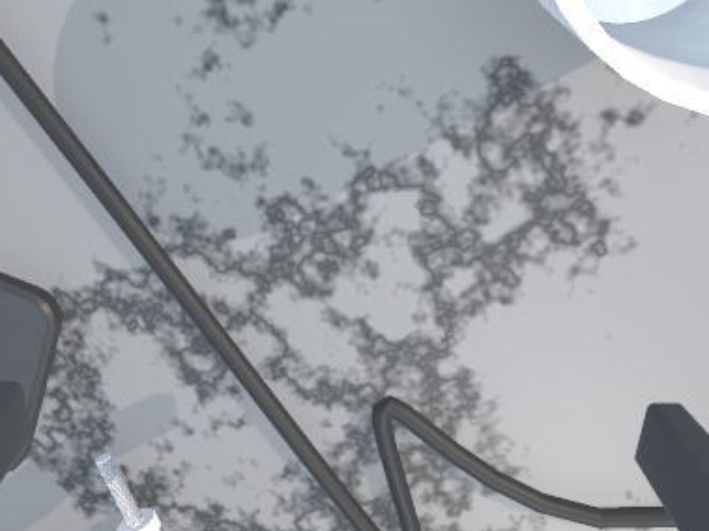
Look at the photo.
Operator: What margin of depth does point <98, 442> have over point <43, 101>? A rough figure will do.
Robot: Roughly 2 inches
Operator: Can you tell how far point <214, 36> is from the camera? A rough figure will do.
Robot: Roughly 7 inches
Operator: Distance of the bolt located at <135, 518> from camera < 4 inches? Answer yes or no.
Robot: No
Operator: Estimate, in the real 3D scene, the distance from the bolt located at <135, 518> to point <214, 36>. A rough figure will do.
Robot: Roughly 7 inches
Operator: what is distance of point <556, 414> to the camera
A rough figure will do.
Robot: Roughly 9 inches
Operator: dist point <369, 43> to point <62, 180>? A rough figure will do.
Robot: Roughly 4 inches
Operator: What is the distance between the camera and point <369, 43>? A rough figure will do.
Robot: Roughly 7 inches
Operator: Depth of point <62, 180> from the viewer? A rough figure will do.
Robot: Roughly 8 inches
